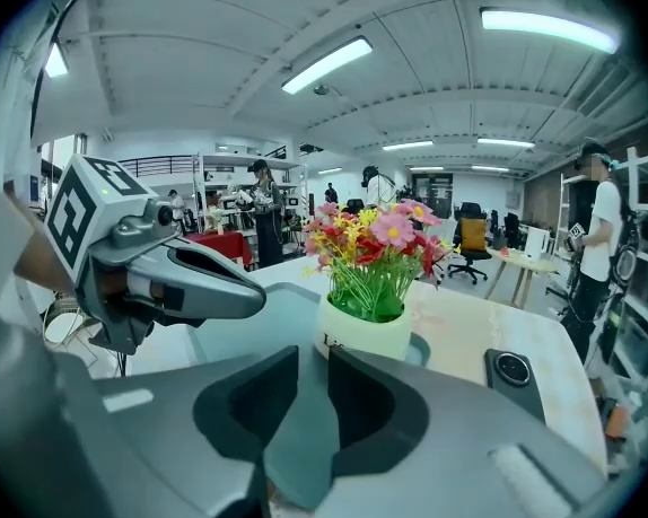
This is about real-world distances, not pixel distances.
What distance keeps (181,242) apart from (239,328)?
18.2cm

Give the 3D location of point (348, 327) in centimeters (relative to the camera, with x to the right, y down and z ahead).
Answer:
(2.6, 7.2, 17.1)

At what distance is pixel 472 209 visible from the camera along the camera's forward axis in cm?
224.1

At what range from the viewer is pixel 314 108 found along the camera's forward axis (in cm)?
265.7

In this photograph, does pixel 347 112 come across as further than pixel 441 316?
Yes

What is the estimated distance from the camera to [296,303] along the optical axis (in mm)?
346

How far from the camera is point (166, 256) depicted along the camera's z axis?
0.337ft

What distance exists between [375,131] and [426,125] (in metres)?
1.211

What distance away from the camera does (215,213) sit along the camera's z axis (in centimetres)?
160.8

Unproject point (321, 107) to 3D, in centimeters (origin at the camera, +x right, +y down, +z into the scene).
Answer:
(-2.6, -285.5, 262.8)

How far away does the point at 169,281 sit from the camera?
9.0cm

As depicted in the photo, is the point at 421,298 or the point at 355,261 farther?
the point at 421,298

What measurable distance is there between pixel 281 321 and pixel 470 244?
2.981 m

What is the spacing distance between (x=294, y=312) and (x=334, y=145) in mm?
5221

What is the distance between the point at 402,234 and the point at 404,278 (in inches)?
2.35

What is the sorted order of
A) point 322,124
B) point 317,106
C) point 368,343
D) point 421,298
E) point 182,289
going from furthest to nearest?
point 322,124
point 317,106
point 421,298
point 368,343
point 182,289

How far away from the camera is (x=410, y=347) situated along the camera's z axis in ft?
0.716

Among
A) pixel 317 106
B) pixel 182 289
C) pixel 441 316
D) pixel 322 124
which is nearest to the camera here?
pixel 182 289

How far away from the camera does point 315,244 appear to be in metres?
0.193

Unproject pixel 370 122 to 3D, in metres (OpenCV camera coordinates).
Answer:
(1.055, -3.021, 3.167)

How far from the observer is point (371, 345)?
0.160 meters

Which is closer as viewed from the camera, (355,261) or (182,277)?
(182,277)

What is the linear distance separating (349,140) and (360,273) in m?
5.313
